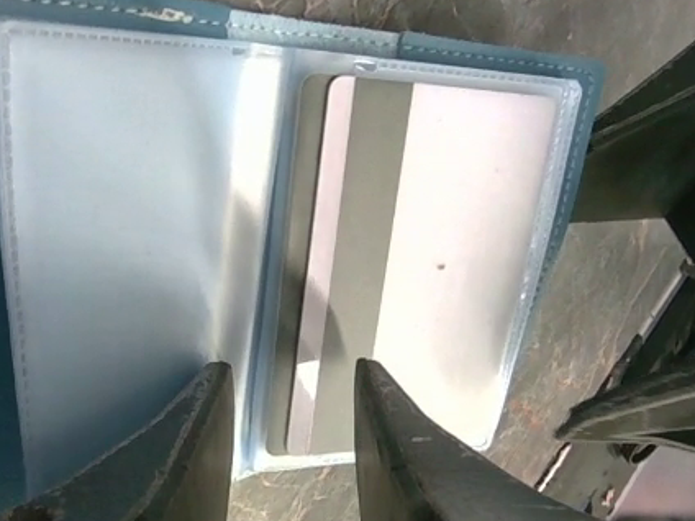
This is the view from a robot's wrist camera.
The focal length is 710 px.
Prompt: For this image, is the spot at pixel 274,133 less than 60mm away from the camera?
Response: no

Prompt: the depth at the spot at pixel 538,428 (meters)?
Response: about 0.31m

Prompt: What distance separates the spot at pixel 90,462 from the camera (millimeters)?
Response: about 122mm

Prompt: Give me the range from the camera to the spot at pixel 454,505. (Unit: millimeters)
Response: about 75mm

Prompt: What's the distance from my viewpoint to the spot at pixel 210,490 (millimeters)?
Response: about 104mm

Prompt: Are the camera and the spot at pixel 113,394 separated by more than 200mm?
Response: no

